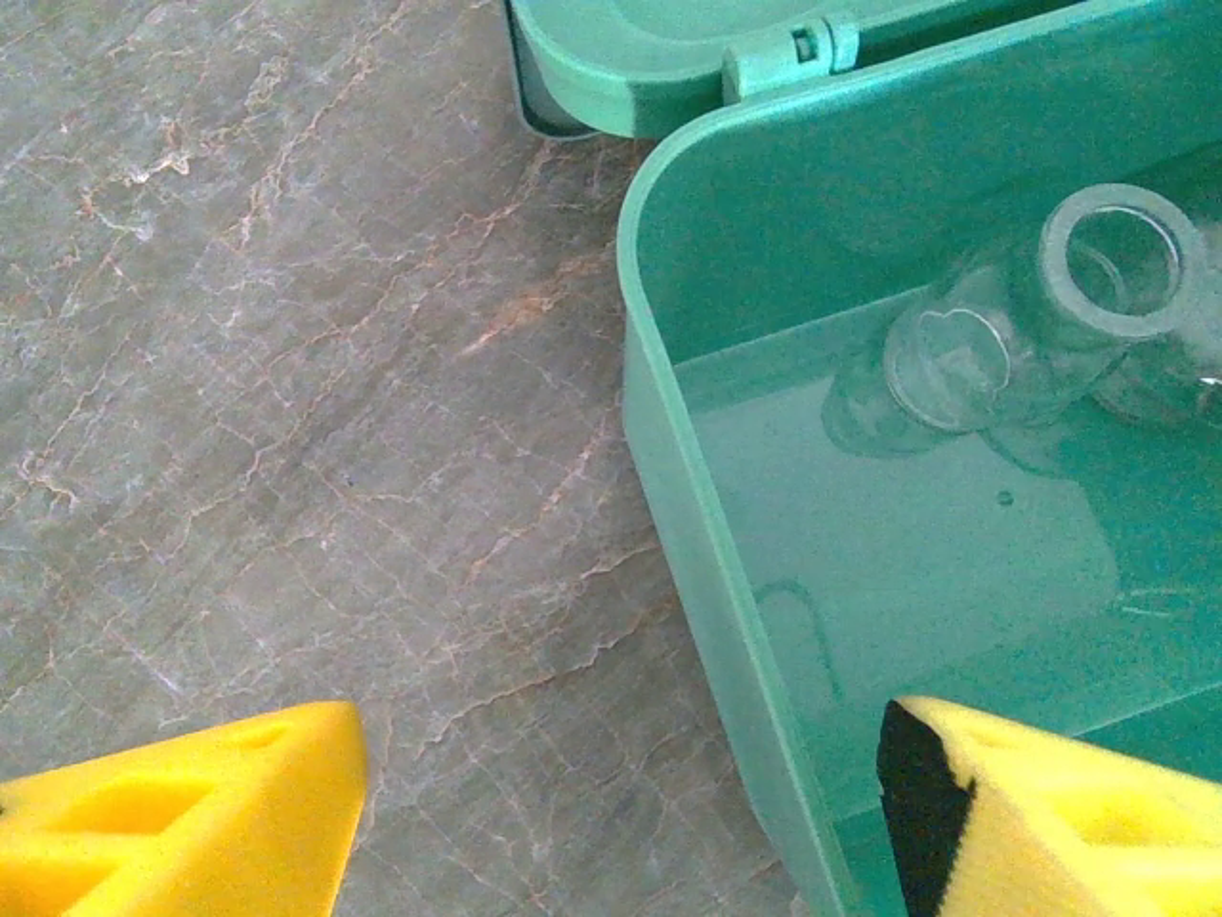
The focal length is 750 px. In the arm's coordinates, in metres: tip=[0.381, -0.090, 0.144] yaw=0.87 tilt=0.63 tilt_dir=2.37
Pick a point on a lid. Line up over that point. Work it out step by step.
Lid: pixel (631, 67)
Where the gripper would land: (594, 654)
Offset right in the image ≈ 0.005 m
Offset up in the image ≈ 0.104 m
Image right, in the arm's axes = (cos(yaw), sin(yaw)) = (cos(0.87), sin(0.87)) = (0.645, 0.764)
Image up, in the arm's axes = (-sin(yaw), cos(yaw)) = (-0.764, 0.645)
Move = offset right × image right + offset up × image up = 0.005 × (0.645, 0.764) + 0.104 × (-0.764, 0.645) = (-0.076, 0.071) m
Goal = tip + move = (0.381, -0.090) + (-0.076, 0.071) = (0.305, -0.019) m
Length of the move = √((-0.076)² + 0.071²) = 0.104 m
Lined up before the move (within 0.02 m)? 0.104 ≥ 0.02, so no
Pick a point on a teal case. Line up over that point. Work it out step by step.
Teal case: pixel (1024, 574)
Where the gripper would land: (594, 654)
Offset right in the image ≈ 0.129 m
Offset up in the image ≈ 0.021 m
Image right, in the arm's axes = (cos(yaw), sin(yaw)) = (cos(0.87), sin(0.87)) = (0.645, 0.764)
Image up, in the arm's axes = (-sin(yaw), cos(yaw)) = (-0.764, 0.645)
Move = offset right × image right + offset up × image up = 0.129 × (0.645, 0.764) + 0.021 × (-0.764, 0.645) = (0.067, 0.112) m
Goal = tip + move = (0.381, -0.090) + (0.067, 0.112) = (0.448, 0.022) m
Length of the move = √(0.067² + 0.112²) = 0.131 m
Lined up before the move (within 0.02 m)? 0.131 ≥ 0.02, so no
